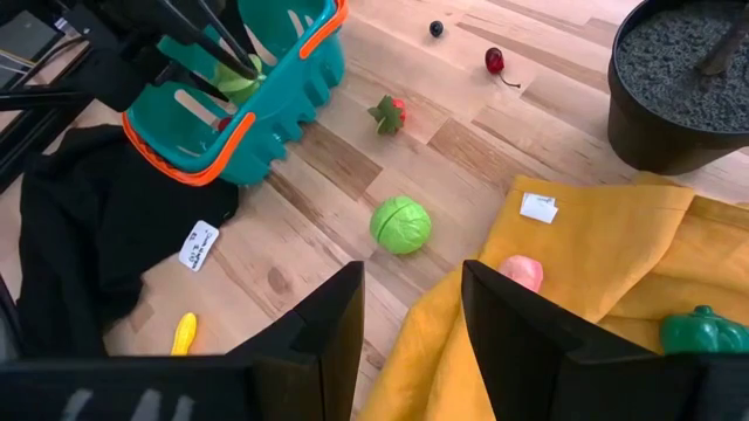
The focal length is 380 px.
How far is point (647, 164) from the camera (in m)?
0.300
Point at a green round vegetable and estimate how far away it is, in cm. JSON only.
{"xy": [402, 222], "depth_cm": 31.7}
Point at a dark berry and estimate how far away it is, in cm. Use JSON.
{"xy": [435, 28], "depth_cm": 41.9}
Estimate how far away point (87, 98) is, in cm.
54.9
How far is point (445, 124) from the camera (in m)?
0.383
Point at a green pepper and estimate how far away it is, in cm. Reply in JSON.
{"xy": [695, 332], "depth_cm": 23.8}
